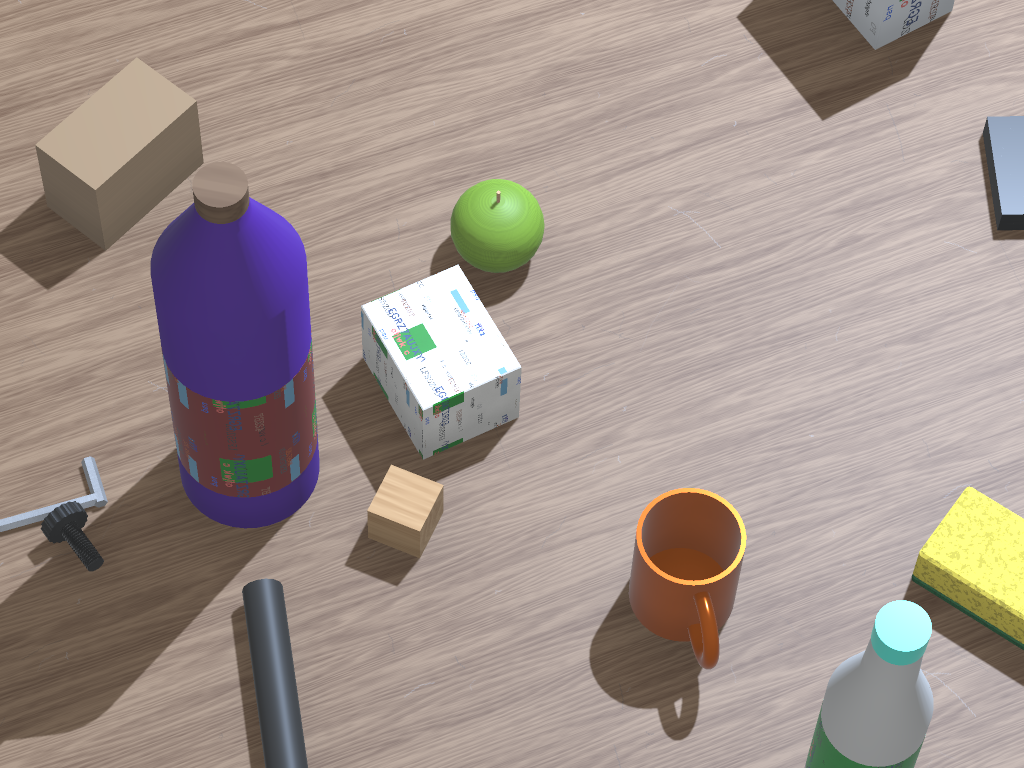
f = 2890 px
depth of the box near <441, 361>
Use m. Answer: 1.80 meters
Range to the bolt near <71, 532> (m)? Answer: 1.78 meters
Distance, pixel <43, 146> to the bottle near <878, 697> (m)? Answer: 0.67 meters
Of the block near <120, 153> and the bottle near <878, 697>, which has the smaller depth? Answer: The bottle
